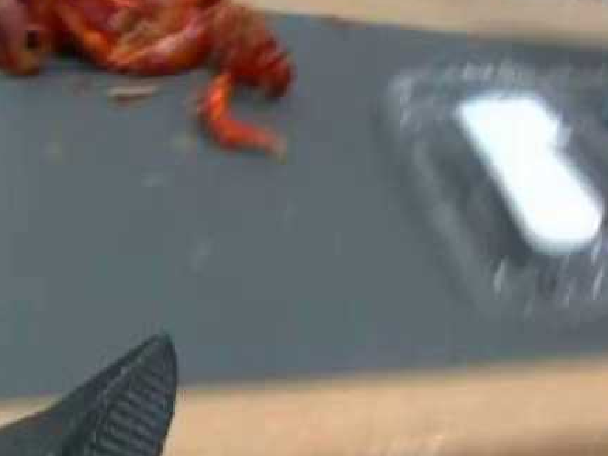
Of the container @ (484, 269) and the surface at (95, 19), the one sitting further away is the surface at (95, 19).
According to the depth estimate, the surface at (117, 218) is 29 centimeters from the camera.
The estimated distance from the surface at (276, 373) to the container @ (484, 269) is 11 centimeters.
